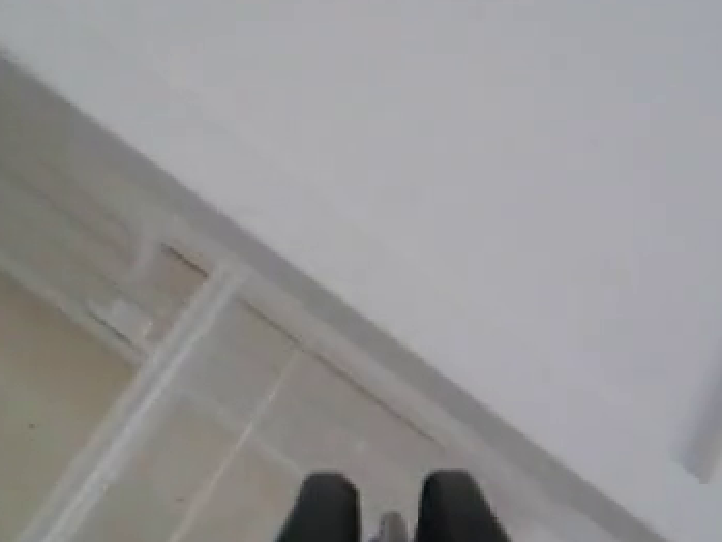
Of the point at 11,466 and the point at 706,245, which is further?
the point at 11,466

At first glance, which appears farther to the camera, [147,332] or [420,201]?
[147,332]

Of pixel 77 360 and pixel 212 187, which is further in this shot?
pixel 77 360

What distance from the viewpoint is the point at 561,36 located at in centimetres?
30.3

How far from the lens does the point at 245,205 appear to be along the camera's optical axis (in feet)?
0.822

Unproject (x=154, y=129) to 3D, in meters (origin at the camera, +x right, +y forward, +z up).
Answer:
(-0.050, 0.250, 0.034)

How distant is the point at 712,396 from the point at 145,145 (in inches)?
6.47

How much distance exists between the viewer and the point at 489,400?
25.4 centimetres

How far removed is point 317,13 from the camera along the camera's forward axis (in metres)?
0.280

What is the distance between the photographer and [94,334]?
0.466 meters

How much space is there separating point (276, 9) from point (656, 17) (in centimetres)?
12.2

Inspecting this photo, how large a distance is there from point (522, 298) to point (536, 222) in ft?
0.078

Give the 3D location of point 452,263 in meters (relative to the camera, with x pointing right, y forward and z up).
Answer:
(0.024, 0.266, 0.002)

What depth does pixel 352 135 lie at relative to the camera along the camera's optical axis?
0.886ft

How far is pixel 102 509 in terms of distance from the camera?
1.457 feet

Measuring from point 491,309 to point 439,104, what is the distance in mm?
60

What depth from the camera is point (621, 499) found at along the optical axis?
0.841 feet

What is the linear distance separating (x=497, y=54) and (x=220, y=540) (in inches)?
10.32

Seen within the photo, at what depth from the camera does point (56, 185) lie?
32.6 centimetres

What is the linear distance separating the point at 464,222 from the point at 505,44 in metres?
0.060

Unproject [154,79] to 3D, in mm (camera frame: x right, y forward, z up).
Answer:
(-51, 255, 47)
